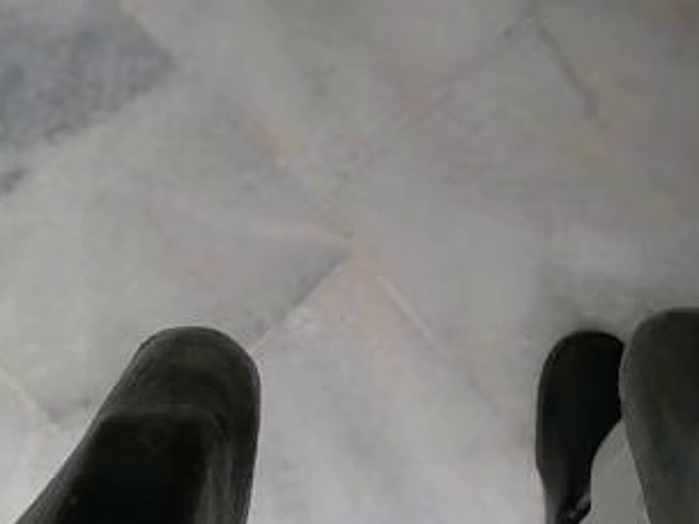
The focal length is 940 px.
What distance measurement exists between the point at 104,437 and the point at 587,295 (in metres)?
0.571

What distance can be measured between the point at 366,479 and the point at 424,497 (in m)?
0.041

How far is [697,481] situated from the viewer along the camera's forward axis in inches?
3.14

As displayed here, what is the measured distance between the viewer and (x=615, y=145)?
61.6 centimetres

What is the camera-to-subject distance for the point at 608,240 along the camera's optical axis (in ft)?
2.021

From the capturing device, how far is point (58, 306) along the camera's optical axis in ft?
2.176

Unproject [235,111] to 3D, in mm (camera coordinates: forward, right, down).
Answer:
(649, -77, -103)

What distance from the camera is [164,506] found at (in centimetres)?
6.6

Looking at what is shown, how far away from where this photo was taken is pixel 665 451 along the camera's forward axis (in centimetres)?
8.8

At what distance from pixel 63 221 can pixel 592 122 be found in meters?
0.370

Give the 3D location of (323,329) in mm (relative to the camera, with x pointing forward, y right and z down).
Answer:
(640, -18, 47)

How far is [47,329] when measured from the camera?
0.664 m

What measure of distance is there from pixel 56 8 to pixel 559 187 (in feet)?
1.211

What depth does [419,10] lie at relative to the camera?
2.077 feet

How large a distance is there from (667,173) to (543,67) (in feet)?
0.354

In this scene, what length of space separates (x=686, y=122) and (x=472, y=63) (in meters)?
0.146

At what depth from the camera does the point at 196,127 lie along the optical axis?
652mm

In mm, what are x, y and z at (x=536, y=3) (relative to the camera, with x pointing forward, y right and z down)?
(624, 125, -172)
